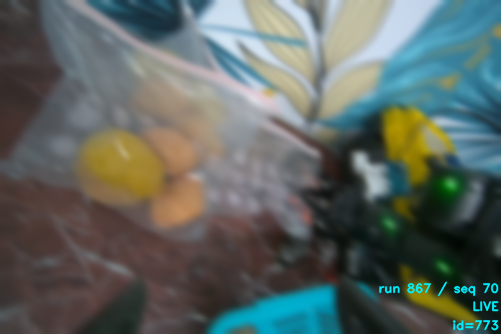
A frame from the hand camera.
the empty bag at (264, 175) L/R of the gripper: right
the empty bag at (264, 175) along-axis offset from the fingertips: 29.6 centimetres
